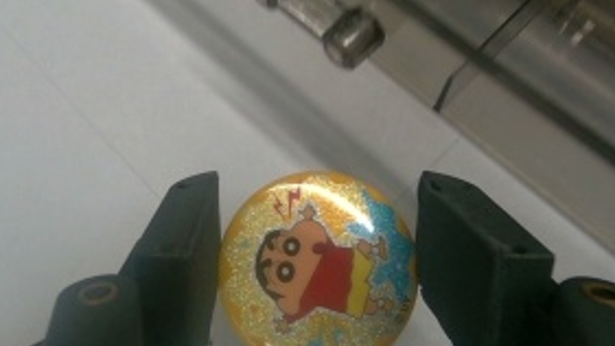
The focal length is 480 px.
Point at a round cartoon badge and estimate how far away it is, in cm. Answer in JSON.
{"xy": [318, 274], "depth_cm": 8.6}
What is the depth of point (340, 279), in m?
0.086
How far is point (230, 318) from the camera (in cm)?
8.6
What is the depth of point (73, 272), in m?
0.141
